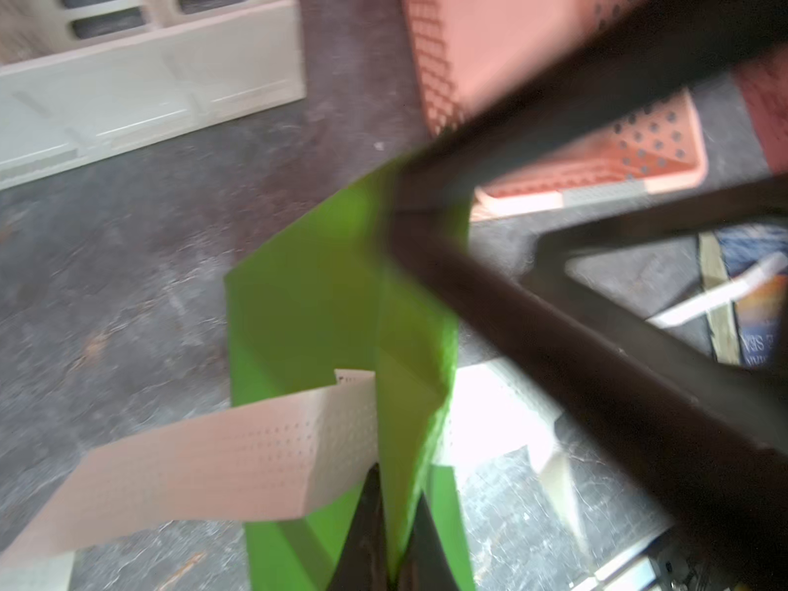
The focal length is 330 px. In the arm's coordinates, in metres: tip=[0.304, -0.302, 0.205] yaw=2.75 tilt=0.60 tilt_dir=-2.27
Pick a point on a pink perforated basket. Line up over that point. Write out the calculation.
Pink perforated basket: at (482, 44)
Where the gripper would land: (345, 379)
Gap right in the picture ≈ 0.129 m
Gap up in the picture ≈ 0.302 m
Picture right, in the arm's axes = (cos(yaw), sin(yaw)) = (cos(2.75), sin(2.75)) = (-0.924, 0.382)
Picture up, in the arm's axes = (-sin(yaw), cos(yaw)) = (-0.382, -0.924)
Move = gap right × picture right + gap up × picture up = 0.129 × (-0.924, 0.382) + 0.302 × (-0.382, -0.924) = (-0.235, -0.230) m
New position = tip + move = (0.304, -0.302) + (-0.235, -0.230) = (0.069, -0.532) m
Length of the move = √((-0.235)² + (-0.230)²) = 0.329 m
Already lined up (within 0.02 m)? 0.329 ≥ 0.02, so no
